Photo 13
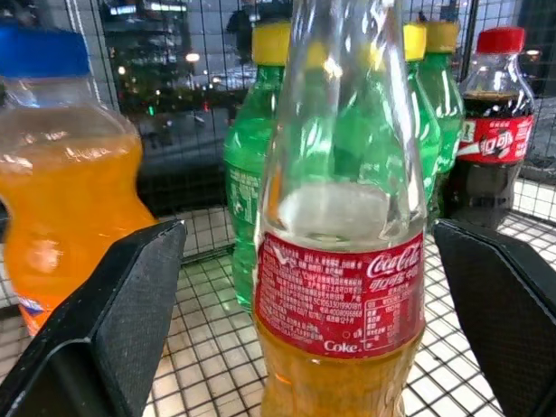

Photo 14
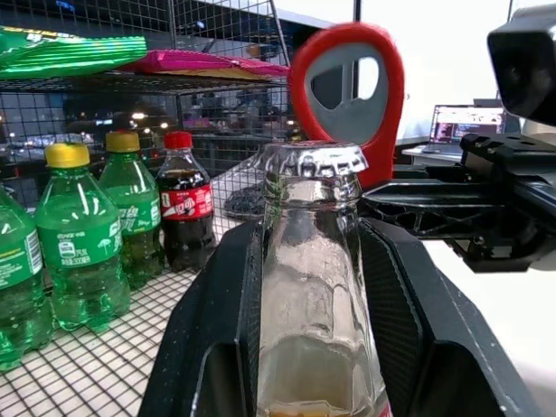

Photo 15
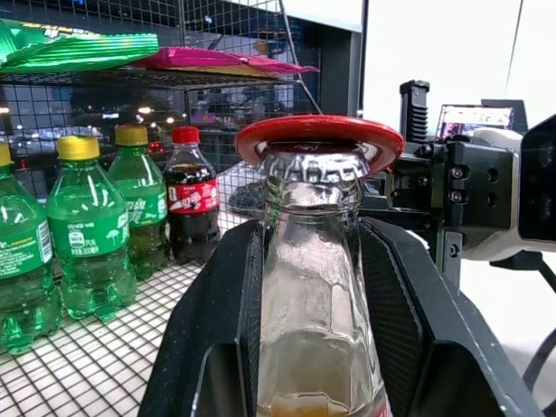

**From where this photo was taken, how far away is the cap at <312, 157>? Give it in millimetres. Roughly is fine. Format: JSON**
{"estimate_mm": 90}

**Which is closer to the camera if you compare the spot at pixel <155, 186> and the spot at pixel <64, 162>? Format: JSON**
{"estimate": "spot at pixel <64, 162>"}

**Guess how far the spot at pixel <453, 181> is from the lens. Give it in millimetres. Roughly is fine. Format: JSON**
{"estimate_mm": 154}

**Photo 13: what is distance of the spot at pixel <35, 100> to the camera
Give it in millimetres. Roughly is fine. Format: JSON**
{"estimate_mm": 129}

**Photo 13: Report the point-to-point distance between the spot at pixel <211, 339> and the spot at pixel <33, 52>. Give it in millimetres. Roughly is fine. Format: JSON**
{"estimate_mm": 166}

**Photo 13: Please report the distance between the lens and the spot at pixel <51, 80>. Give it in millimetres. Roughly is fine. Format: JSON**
{"estimate_mm": 129}

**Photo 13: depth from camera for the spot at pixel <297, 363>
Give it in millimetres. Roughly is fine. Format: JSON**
{"estimate_mm": 108}

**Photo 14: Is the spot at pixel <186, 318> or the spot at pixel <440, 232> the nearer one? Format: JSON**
{"estimate": "spot at pixel <186, 318>"}

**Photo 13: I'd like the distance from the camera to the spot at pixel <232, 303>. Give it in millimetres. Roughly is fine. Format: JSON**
{"estimate_mm": 240}

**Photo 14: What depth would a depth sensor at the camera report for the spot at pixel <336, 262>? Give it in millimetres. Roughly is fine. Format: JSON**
{"estimate_mm": 89}

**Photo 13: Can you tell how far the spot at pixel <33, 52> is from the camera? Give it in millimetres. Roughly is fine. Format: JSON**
{"estimate_mm": 123}

